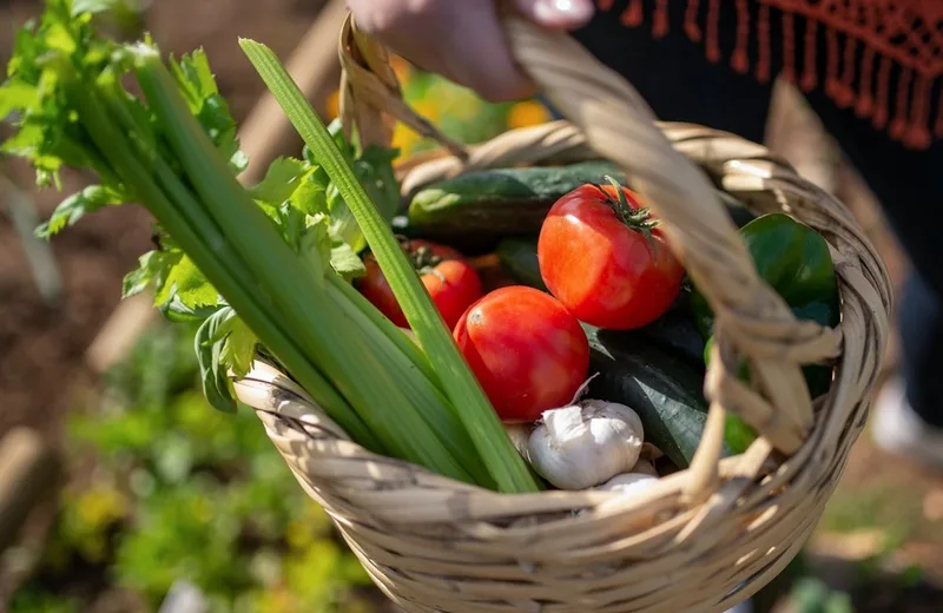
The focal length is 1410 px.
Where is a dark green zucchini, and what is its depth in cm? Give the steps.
Position in the image: (506, 203)
Endpoints: (396, 217), (736, 199)
Span in pixels = √((736 − 396)² + (217 − 199)²) = 340 px
True span ≈ 18.6 cm
Distance from the camera = focal length × true span ÷ span in pixels = 1410 × 18.6 ÷ 340 = 77.1 cm
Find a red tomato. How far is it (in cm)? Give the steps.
Position in the image: (607, 259)
Endpoints: (555, 203), (659, 316)
Span in pixels = √((659 − 555)² + (316 − 203)²) = 154 px
True span ≈ 7.5 cm
Distance from the camera = focal length × true span ÷ span in pixels = 1410 × 7.5 ÷ 154 = 68.7 cm
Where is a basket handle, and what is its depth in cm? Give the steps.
Position in the image: (676, 210)
Endpoints: (350, 19), (810, 397)
Span in pixels = √((810 − 350)² + (397 − 19)²) = 595 px
True span ≈ 23.3 cm
Distance from the camera = focal length × true span ÷ span in pixels = 1410 × 23.3 ÷ 595 = 55.2 cm
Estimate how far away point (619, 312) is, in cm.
68.8
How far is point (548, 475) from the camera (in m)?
0.65
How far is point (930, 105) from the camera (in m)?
0.80
